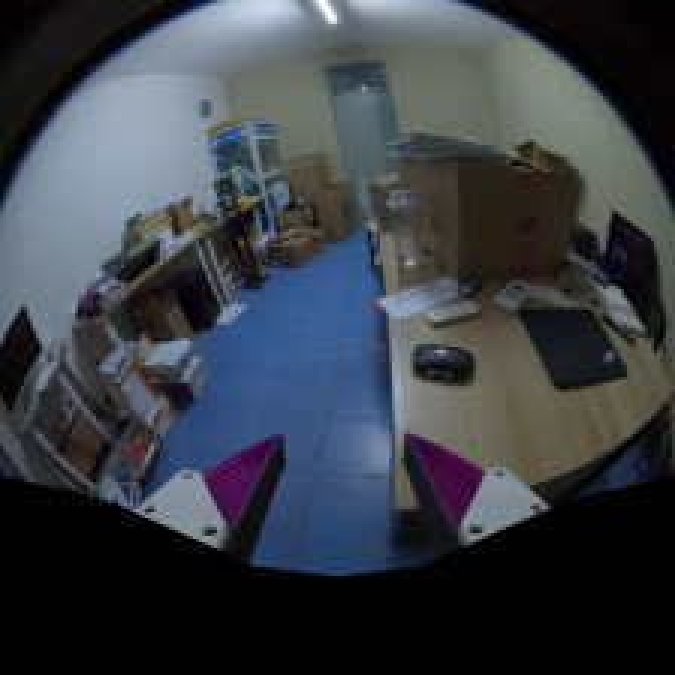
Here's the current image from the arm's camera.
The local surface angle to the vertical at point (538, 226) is 1 degree.
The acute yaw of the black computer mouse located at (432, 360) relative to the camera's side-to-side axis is 18 degrees.
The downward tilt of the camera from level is 38 degrees.
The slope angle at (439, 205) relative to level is 88 degrees.
